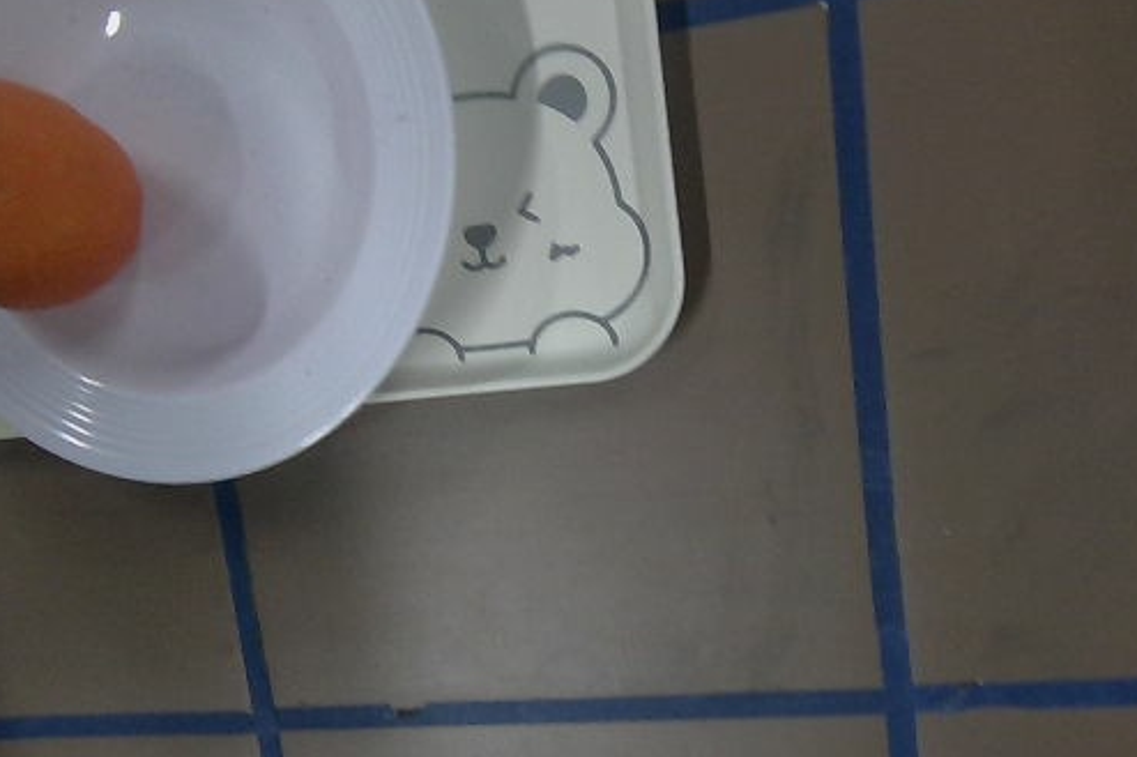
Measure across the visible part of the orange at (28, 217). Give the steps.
Physical span: about 6.7 cm
Edge pixels: (28, 88), (28, 307)
Apparent span = 307 - 88 = 219 px
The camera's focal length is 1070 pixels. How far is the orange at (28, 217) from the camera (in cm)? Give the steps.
Distance from the camera = focal length * physical span / apparent span = 1070 * 6.7 / 219 = 32.7 cm
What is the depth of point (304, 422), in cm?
36.2
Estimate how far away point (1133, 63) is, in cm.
31.7
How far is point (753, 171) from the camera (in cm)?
34.5
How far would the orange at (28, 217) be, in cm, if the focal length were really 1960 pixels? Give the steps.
Distance from the camera = focal length * physical span / apparent span = 1960 * 6.7 / 219 = 60.0 cm
